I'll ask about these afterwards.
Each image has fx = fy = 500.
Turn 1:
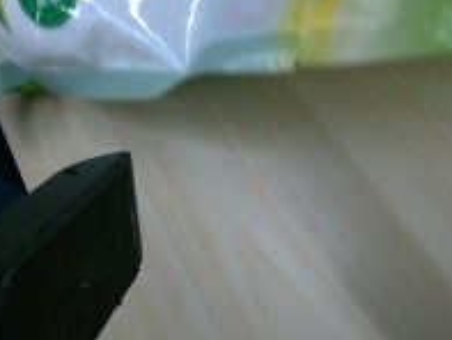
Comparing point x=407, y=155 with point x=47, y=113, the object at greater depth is point x=47, y=113.
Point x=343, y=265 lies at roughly 144 mm from the camera.
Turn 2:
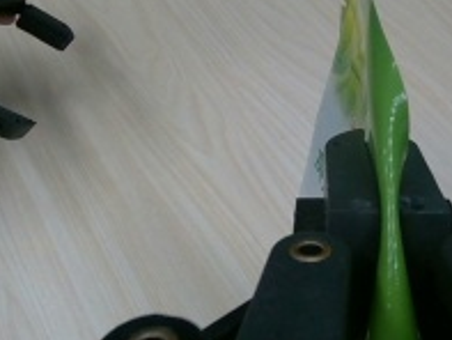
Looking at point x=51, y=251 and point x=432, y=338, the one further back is point x=51, y=251.
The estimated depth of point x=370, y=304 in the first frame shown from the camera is 138 mm.
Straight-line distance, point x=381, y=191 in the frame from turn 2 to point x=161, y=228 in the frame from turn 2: 318 mm.
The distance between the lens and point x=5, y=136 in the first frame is 231 mm.
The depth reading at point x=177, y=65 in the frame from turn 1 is 152 mm.
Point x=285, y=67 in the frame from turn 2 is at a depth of 436 mm.
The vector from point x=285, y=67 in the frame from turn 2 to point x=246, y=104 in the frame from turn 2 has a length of 50 mm.
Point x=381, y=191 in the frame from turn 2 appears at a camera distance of 81 mm.
